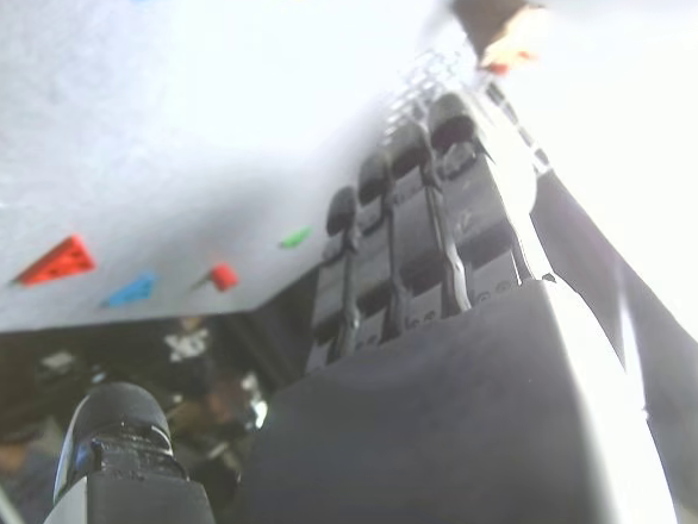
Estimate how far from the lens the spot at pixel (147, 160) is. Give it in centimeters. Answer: 27.3 cm
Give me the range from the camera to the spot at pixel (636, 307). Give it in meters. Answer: 0.671 m
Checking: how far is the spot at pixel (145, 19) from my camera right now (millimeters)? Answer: 188 mm
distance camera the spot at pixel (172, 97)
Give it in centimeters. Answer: 23.9 cm
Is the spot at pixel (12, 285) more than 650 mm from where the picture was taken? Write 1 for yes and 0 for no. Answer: 0
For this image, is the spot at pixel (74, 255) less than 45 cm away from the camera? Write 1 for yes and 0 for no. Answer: 1
